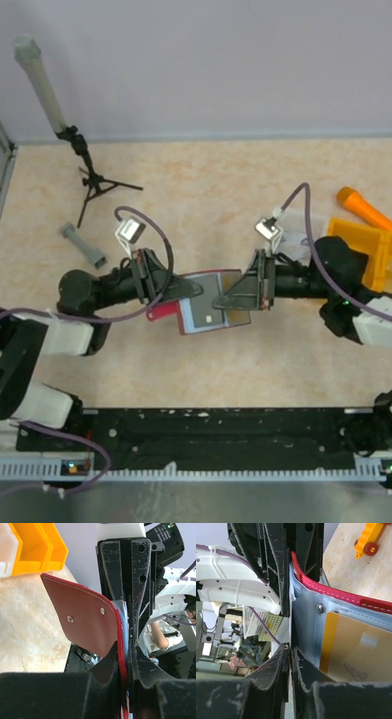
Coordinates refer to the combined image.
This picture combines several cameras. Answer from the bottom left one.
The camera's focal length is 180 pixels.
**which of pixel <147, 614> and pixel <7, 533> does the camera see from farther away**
pixel <7, 533>

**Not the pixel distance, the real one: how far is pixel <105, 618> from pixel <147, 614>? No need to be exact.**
0.10 meters

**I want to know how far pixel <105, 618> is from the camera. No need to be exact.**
0.15 meters

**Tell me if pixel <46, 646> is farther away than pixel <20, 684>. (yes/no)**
yes

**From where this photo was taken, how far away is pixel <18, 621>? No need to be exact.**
0.37 meters

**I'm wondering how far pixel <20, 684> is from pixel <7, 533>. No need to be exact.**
0.36 meters

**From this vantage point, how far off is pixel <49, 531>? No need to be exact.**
0.54 meters

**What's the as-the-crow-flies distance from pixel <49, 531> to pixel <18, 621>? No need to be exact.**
0.31 meters

